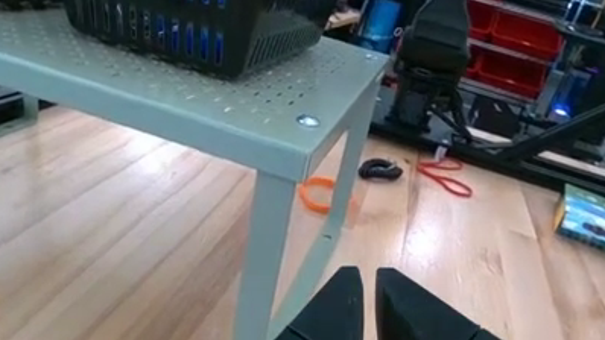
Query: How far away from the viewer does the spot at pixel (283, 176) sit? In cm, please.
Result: 17.6 centimeters
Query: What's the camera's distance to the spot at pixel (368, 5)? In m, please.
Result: 3.783 meters
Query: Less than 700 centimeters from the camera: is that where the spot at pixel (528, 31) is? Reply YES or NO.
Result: YES
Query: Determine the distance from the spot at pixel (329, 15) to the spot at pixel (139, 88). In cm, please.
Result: 17.2 centimeters
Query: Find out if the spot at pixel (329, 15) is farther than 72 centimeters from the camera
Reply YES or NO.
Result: NO
